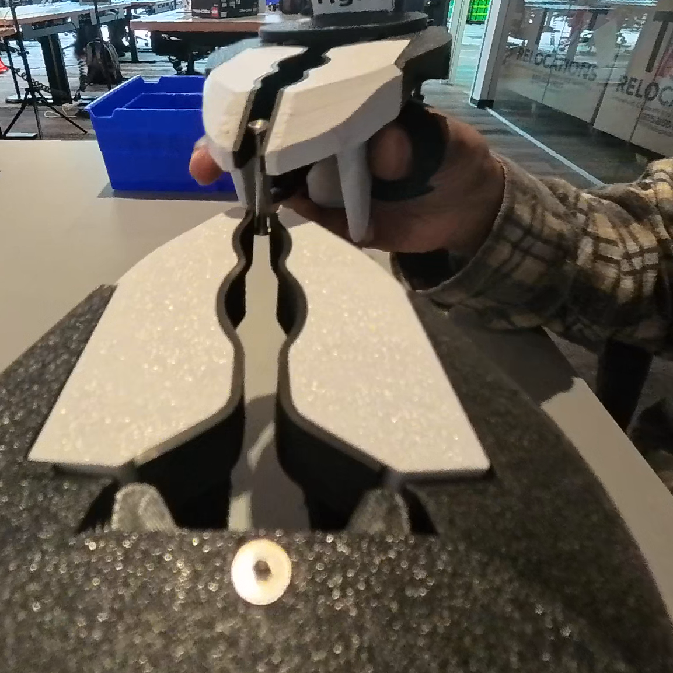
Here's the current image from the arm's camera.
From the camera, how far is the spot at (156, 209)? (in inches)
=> approx. 19.2 in
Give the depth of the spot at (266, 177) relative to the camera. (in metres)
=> approx. 0.117 m
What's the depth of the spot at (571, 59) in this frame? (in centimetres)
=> approx. 292.3 cm
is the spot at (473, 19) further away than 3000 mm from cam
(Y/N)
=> Y
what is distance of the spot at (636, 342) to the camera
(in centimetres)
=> approx. 36.9 cm
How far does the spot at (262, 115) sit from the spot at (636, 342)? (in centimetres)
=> approx. 33.9 cm
